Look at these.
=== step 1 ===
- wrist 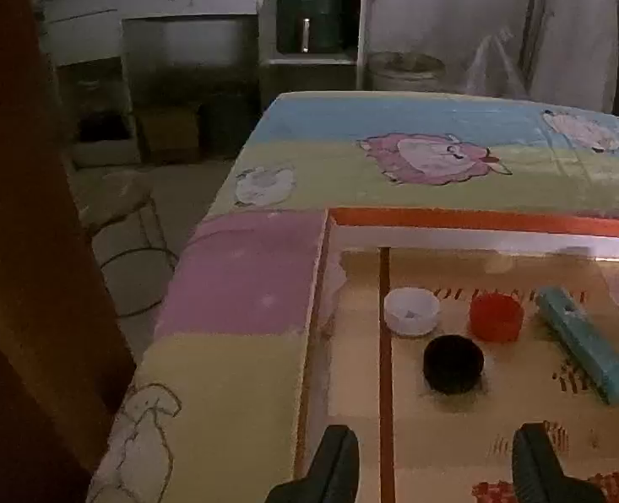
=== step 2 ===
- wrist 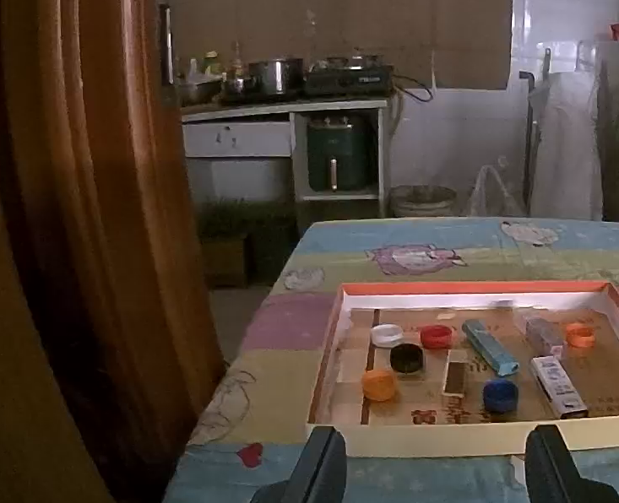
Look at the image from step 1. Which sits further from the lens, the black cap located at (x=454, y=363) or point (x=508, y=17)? Point (x=508, y=17)
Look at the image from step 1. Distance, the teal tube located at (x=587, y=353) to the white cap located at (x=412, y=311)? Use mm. 97mm
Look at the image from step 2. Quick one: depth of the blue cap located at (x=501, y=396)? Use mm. 382mm
